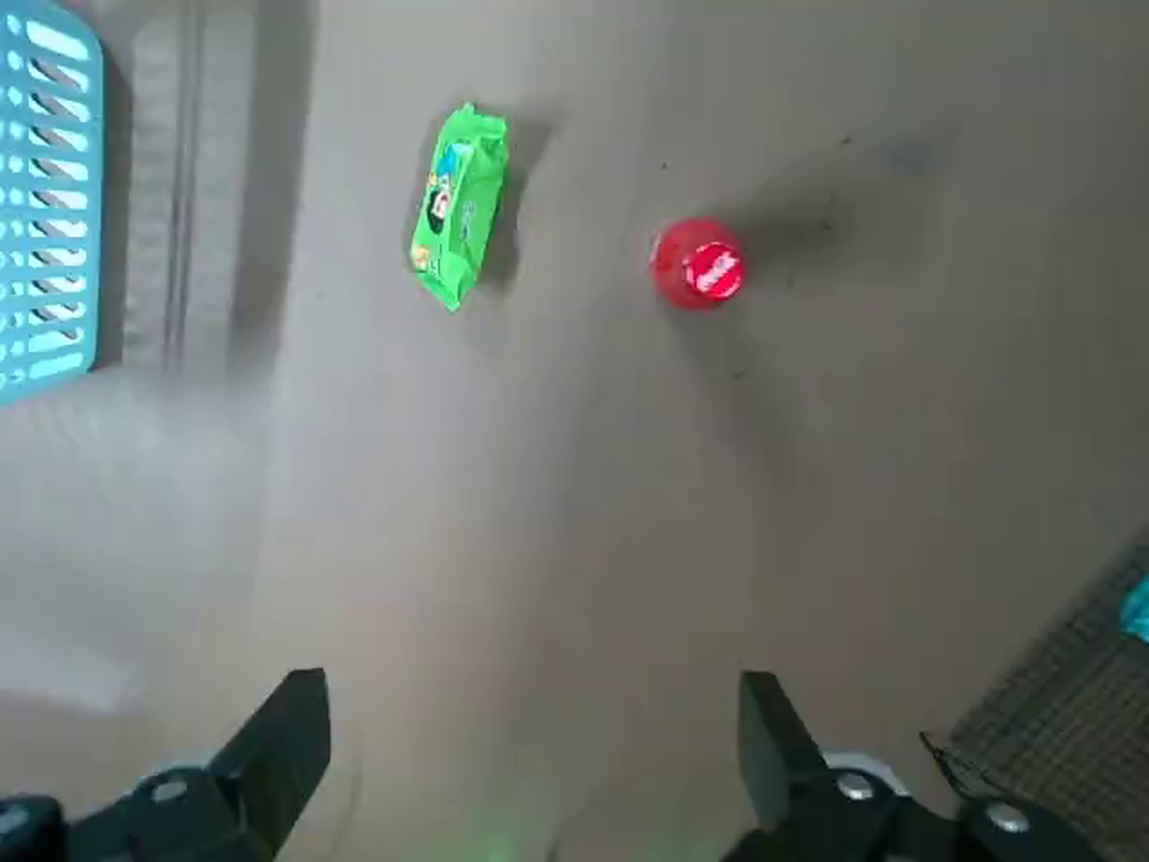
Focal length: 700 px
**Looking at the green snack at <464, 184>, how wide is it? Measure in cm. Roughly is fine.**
Around 5 cm

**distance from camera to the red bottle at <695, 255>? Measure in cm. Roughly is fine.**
Around 32 cm

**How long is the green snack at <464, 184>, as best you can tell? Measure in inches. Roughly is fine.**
Around 5 in

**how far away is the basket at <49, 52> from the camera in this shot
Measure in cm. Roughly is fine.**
Around 43 cm

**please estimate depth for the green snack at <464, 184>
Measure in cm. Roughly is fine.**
Around 44 cm

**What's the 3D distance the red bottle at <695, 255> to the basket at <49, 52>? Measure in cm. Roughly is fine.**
Around 42 cm

